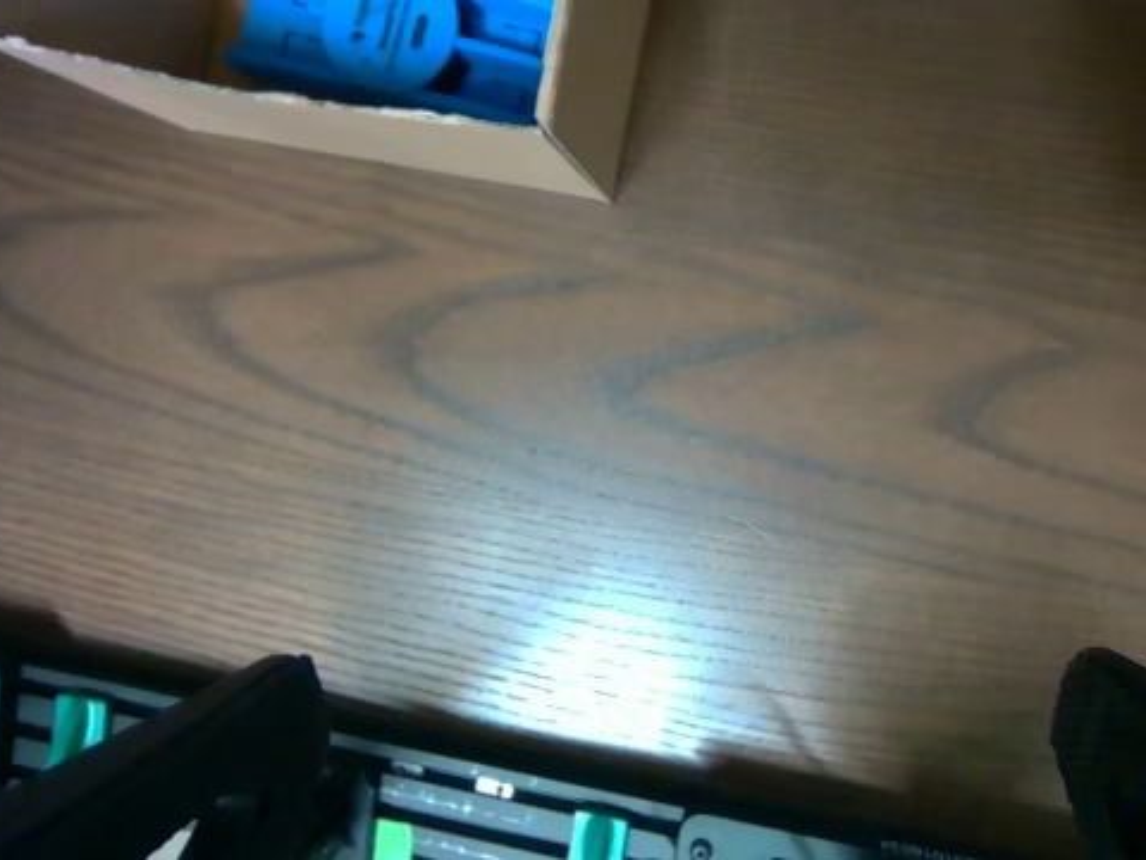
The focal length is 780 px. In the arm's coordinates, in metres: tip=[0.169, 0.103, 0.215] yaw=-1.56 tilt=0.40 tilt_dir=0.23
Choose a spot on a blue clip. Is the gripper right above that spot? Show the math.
Blue clip: pixel (433, 56)
Spot straight below the gripper: (736, 492)
Offset right in the picture ≈ -0.117 m
Offset up in the picture ≈ 0.169 m
Picture right, in the arm's axes = (cos(yaw), sin(yaw)) = (cos(-1.56), sin(-1.56)) = (0.011, -1.000)
Picture up, in the arm's axes = (-sin(yaw), cos(yaw)) = (1.000, 0.011)
Move = offset right × picture right + offset up × picture up = -0.117 × (0.011, -1.000) + 0.169 × (1.000, 0.011) = (0.168, 0.119) m
Goal = tip + move = (0.169, 0.103) + (0.168, 0.119) = (0.337, 0.222) m
Length of the move = √(0.168² + 0.119²) = 0.206 m
Lined up (within 0.02 m)? 0.206 ≥ 0.02, so no
